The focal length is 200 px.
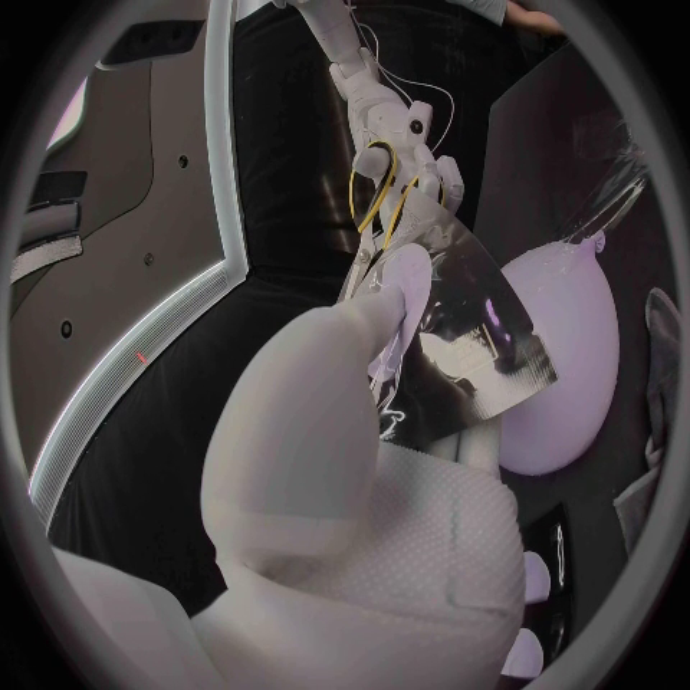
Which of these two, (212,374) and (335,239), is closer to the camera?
(212,374)

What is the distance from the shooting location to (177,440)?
2.163 ft

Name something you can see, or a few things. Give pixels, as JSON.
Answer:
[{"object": "scissors", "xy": [378, 201]}, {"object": "balloon", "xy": [568, 361]}, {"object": "packet", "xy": [467, 324]}]

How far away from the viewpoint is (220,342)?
1087 mm

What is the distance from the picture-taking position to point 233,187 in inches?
48.67

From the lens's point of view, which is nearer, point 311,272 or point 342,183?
point 342,183

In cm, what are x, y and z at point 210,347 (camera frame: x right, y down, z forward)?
(-86.0, 0.6, 106.1)

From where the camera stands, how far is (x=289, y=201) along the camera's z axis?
1229 millimetres

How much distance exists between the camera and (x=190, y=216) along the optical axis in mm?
1002

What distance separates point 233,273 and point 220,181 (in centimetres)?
64.1

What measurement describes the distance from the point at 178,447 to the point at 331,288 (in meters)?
1.197

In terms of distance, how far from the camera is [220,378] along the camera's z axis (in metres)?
0.901

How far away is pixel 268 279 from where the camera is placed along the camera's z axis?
1.571m

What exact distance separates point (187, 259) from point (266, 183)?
0.737 m

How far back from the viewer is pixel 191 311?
3.963 ft

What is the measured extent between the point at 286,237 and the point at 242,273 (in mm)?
553

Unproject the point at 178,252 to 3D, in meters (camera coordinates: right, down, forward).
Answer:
(-1.165, -0.522, 1.003)
